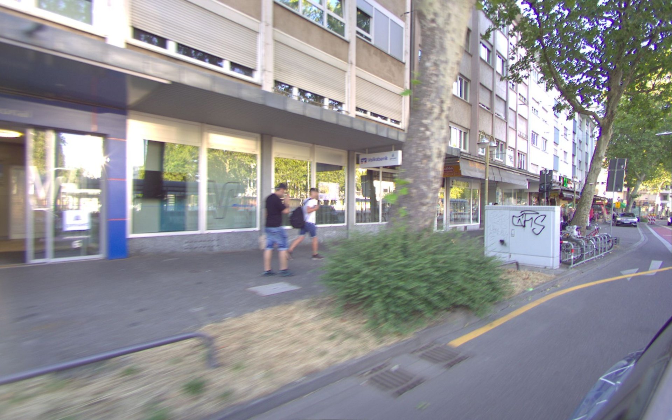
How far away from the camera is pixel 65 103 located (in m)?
6.28

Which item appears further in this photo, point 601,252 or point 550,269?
point 601,252

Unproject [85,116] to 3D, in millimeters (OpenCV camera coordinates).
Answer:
(-4589, -1616, 6485)

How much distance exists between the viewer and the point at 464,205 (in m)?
21.0

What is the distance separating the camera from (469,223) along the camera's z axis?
20147mm

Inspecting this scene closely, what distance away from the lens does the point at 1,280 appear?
5103 mm

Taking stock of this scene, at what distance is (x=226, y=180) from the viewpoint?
30.3ft

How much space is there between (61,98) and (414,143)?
248 inches

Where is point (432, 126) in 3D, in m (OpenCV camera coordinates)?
(1.43, -1.09, 4.94)

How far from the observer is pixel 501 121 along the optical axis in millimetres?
23236

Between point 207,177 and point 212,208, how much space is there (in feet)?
2.62

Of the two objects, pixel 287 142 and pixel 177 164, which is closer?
pixel 177 164

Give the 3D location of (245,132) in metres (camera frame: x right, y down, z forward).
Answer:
(-2.29, -1.89, 9.25)

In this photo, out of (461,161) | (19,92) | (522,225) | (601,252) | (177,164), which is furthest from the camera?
(461,161)

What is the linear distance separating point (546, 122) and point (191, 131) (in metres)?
35.4

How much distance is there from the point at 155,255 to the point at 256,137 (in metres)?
3.89

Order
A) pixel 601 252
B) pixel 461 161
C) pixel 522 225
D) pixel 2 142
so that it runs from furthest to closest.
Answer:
1. pixel 461 161
2. pixel 601 252
3. pixel 2 142
4. pixel 522 225

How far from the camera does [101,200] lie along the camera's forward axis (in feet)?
22.5

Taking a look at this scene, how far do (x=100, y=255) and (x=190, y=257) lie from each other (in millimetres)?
1668

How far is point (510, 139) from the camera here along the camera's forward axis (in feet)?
83.7

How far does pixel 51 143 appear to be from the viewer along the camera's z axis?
6.41 metres

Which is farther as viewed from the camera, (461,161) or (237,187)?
(461,161)

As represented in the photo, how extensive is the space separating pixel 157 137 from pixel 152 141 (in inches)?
14.4
